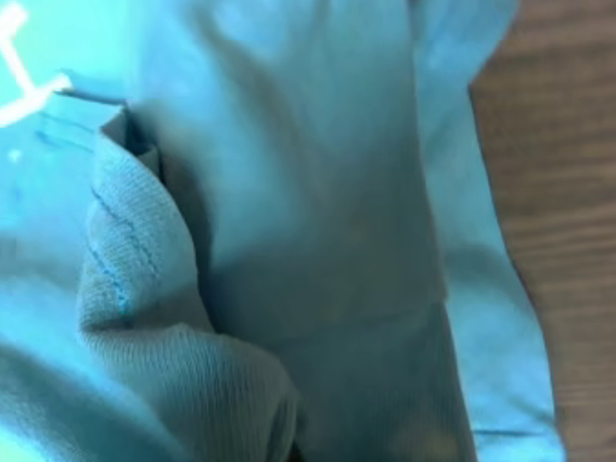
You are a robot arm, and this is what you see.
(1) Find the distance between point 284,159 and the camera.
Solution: about 164 millimeters
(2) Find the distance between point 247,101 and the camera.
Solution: about 161 millimeters
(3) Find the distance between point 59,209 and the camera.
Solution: about 198 millimeters
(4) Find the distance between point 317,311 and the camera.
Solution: about 165 millimeters
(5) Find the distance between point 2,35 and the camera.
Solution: about 182 millimeters
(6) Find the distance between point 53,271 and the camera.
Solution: about 199 millimeters
